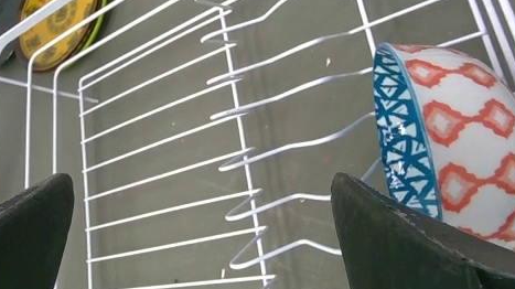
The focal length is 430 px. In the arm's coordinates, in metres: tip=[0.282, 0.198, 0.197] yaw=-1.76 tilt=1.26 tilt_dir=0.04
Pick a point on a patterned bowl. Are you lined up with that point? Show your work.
Patterned bowl: at (471, 147)
Going straight down, the gripper lands at: (364, 222)
Offset right in the picture ≈ 0.078 m
Offset up in the picture ≈ 0.014 m
Picture right, in the arm's axes = (cos(yaw), sin(yaw)) = (cos(-1.76), sin(-1.76)) = (-0.188, -0.982)
Picture up, in the arm's axes = (-sin(yaw), cos(yaw)) = (0.982, -0.188)
Move = offset right × picture right + offset up × picture up = 0.078 × (-0.188, -0.982) + 0.014 × (0.982, -0.188) = (-0.001, -0.079) m
Target = tip + move = (0.282, 0.198) + (-0.001, -0.079) = (0.281, 0.119) m
Distance to move = √((-0.001)² + (-0.079)²) = 0.079 m
Lined up (within 0.02 m)? 0.079 ≥ 0.02, so no
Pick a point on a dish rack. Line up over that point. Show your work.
Dish rack: at (226, 49)
Going straight down, the gripper lands at: (364, 222)
Offset right in the picture ≈ -0.105 m
Offset up in the picture ≈ 0.158 m
Picture right, in the arm's axes = (cos(yaw), sin(yaw)) = (cos(-1.76), sin(-1.76)) = (-0.188, -0.982)
Picture up, in the arm's axes = (-sin(yaw), cos(yaw)) = (0.982, -0.188)
Move = offset right × picture right + offset up × picture up = -0.105 × (-0.188, -0.982) + 0.158 × (0.982, -0.188) = (0.175, 0.073) m
Target = tip + move = (0.282, 0.198) + (0.175, 0.073) = (0.457, 0.271) m
Distance to move = √(0.175² + 0.073²) = 0.190 m
Lined up already (within 0.02 m)? 0.190 ≥ 0.02, so no
